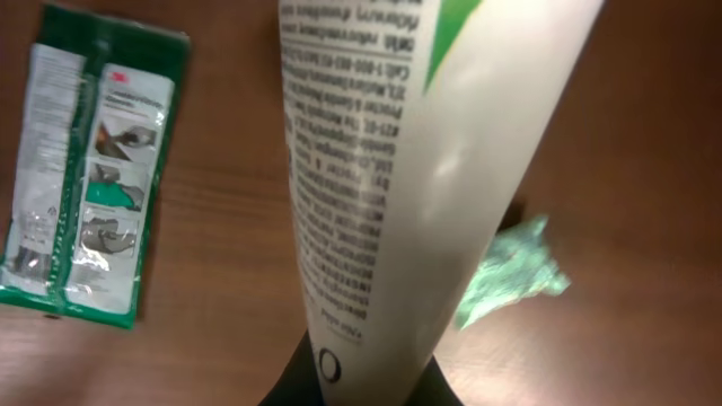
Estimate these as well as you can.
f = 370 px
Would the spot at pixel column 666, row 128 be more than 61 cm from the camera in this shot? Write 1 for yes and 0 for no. 0
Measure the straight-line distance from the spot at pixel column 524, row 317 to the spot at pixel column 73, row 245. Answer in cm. 48.2 cm
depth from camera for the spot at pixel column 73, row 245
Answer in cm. 36.3 cm
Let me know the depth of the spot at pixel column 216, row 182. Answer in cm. 37.8 cm
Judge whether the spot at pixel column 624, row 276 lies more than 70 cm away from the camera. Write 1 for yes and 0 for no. 0
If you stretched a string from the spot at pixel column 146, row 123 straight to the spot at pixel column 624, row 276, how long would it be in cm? 54.1 cm
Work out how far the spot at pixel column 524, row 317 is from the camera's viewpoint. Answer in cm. 41.1 cm
